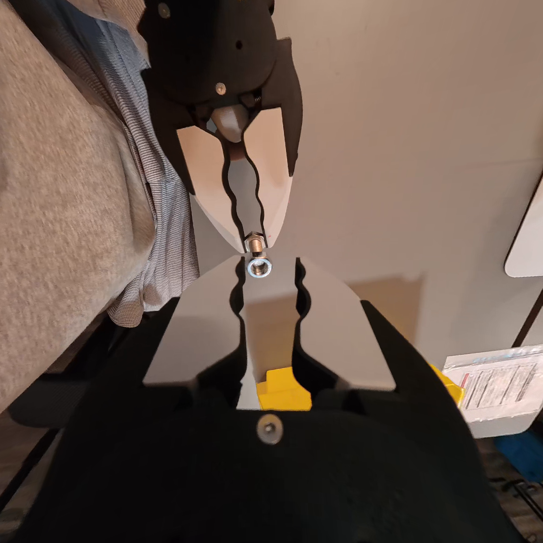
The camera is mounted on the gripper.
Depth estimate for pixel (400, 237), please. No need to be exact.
13 inches

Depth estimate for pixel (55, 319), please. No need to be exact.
7 inches

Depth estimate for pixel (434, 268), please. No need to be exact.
14 inches

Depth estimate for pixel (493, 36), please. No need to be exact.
10 inches

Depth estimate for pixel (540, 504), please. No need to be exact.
101 inches

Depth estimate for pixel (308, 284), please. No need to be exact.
4 inches

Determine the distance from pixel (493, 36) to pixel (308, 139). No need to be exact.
9 inches

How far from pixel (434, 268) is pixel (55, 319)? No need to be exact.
18 inches

